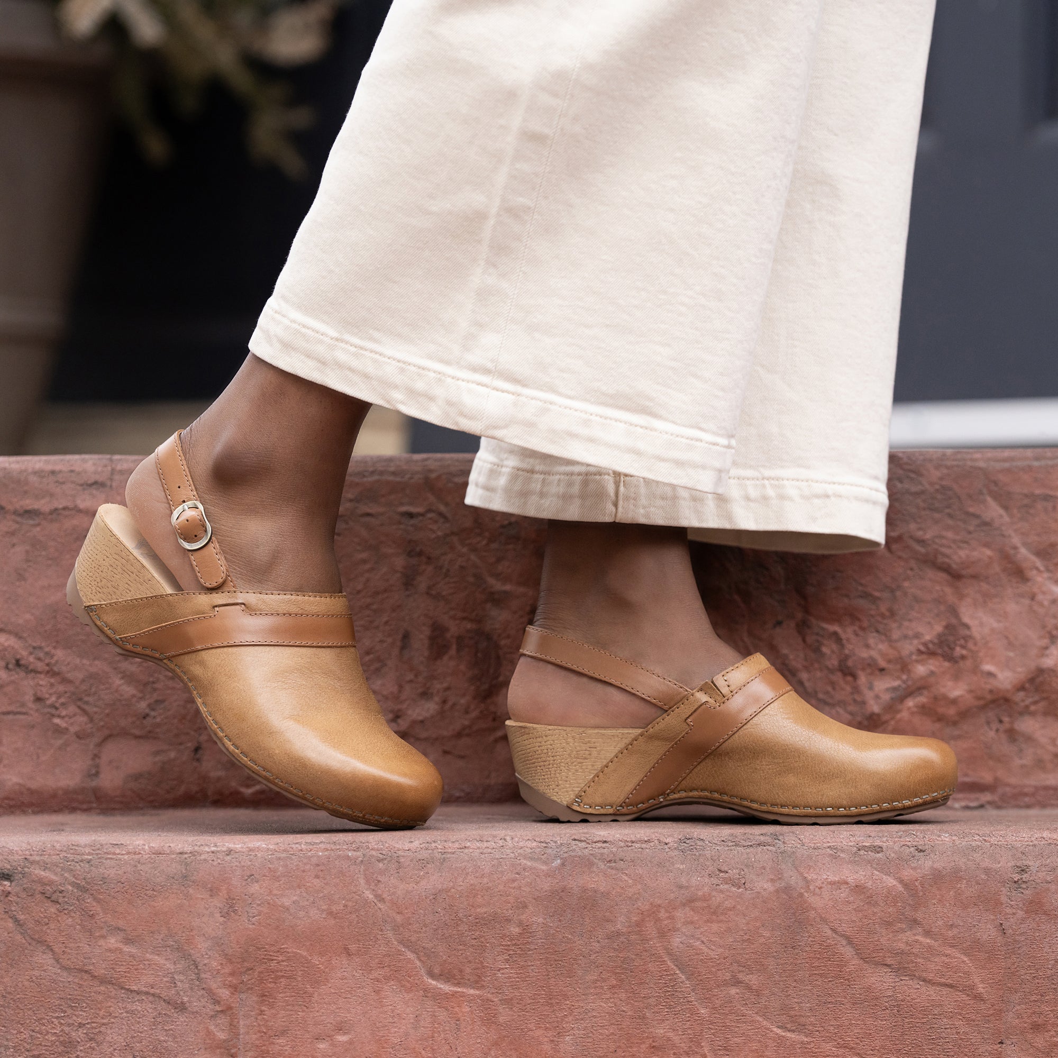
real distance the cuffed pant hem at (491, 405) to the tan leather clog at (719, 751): 10.2 in.
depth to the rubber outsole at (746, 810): 38.7 in.
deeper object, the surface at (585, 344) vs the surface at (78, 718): The surface at (78, 718).
